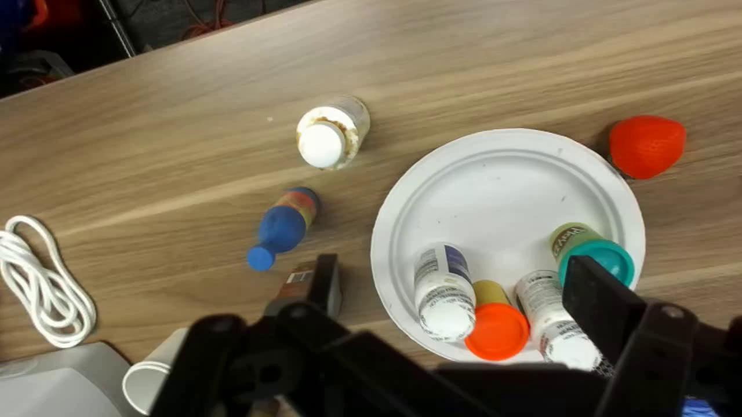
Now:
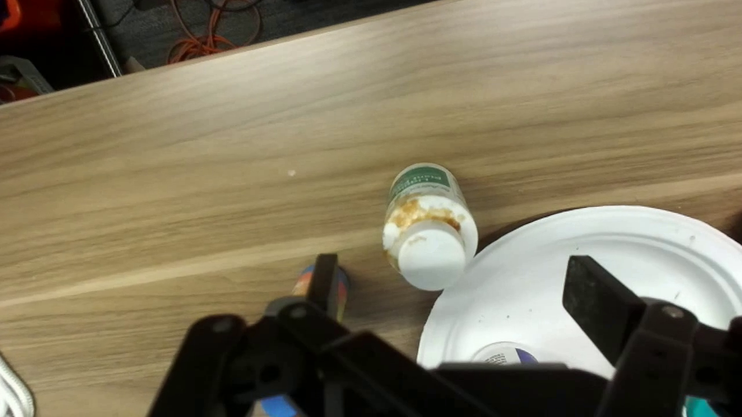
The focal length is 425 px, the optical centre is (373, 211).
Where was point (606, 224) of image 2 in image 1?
[497, 143]
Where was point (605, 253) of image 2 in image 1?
[503, 166]
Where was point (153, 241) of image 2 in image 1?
[174, 177]
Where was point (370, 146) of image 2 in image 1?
[325, 96]
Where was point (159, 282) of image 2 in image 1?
[181, 209]
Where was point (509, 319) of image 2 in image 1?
[440, 224]
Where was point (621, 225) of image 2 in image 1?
[508, 142]
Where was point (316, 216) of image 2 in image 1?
[291, 151]
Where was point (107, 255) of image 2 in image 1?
[142, 190]
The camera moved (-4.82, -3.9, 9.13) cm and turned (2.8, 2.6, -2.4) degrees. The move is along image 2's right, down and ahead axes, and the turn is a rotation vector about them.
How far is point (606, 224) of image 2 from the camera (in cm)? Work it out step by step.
Match in image 1: (497, 143)
Lens distortion: small
Corrected for the turn = (497, 143) rotated by (-2.8, -2.6, 2.4) degrees = (478, 170)
Shift in x = 478 - 606 = -128 px
Pixels from centre = 478 - 373 = 105 px
Depth = (focal length × move right - pixels from centre × move ahead) / shift = (425 × (-4.82) - 105 × 9.13) / (-128) = (-2048.5 - 958.65) / (-128) = -3007.15 / (-128) = 23.5 cm
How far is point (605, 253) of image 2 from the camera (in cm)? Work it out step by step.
Match in image 1: (503, 166)
Lens distortion: small
Corrected for the turn = (503, 166) rotated by (-2.8, -2.6, 2.4) degrees = (483, 192)
Shift in x = 483 - 605 = -122 px
Pixels from centre = 483 - 373 = 110 px
Depth = (focal length × move right - pixels from centre × move ahead) / shift = (425 × (-4.82) - 110 × 9.13) / (-122) = (-2048.5 - 1004.3) / (-122) = -3052.8 / (-122) = 25.0 cm
